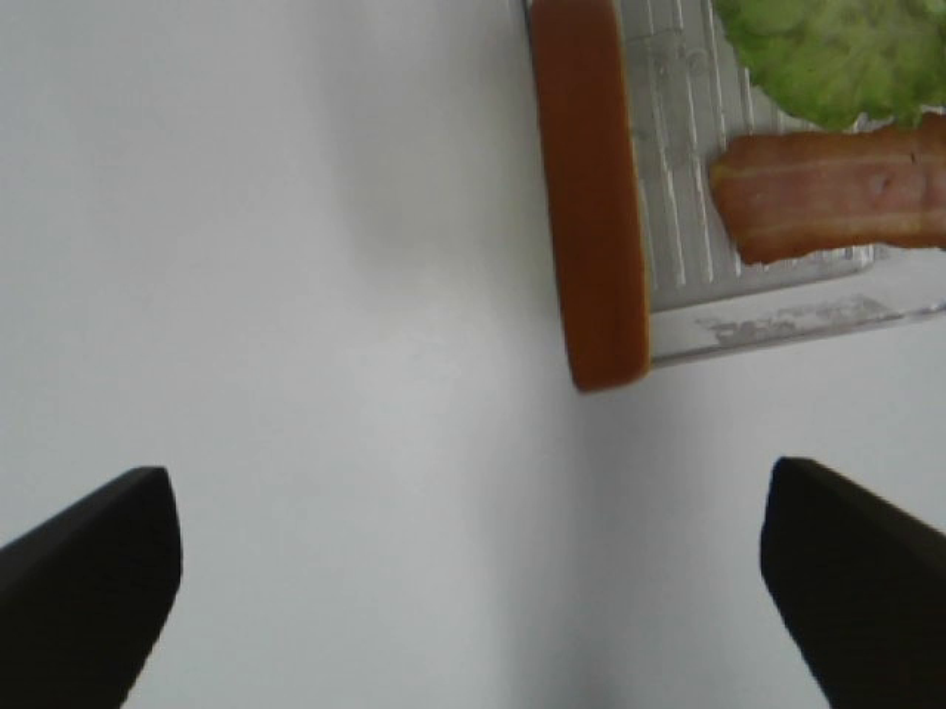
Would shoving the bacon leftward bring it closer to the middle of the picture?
yes

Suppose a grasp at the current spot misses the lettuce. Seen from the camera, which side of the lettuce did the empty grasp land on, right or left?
left

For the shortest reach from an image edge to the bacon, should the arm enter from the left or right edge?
right

